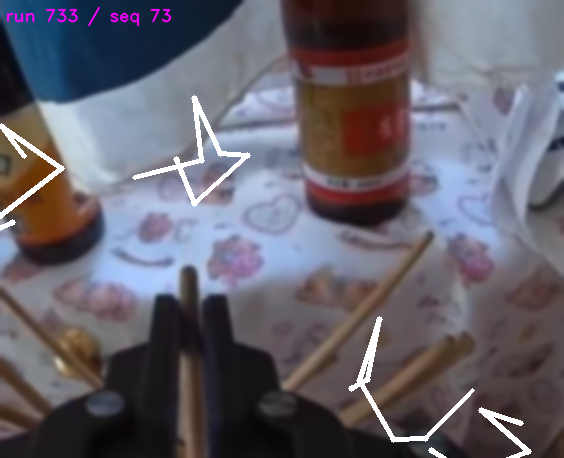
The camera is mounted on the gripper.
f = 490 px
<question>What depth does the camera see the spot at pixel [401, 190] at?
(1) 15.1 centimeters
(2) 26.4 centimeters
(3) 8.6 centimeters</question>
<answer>2</answer>
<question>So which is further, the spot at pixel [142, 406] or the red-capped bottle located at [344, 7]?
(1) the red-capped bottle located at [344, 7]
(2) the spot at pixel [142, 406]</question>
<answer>1</answer>
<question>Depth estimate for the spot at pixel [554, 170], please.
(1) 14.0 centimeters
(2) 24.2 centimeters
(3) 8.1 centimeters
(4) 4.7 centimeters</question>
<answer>2</answer>
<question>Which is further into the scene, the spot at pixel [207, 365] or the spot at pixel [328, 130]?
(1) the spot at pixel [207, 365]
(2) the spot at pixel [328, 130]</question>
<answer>2</answer>
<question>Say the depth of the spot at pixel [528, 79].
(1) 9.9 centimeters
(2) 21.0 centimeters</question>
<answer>2</answer>
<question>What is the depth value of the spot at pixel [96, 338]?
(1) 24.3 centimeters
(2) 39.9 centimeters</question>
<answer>1</answer>
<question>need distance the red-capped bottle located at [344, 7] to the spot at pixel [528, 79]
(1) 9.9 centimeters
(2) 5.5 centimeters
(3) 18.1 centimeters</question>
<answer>1</answer>
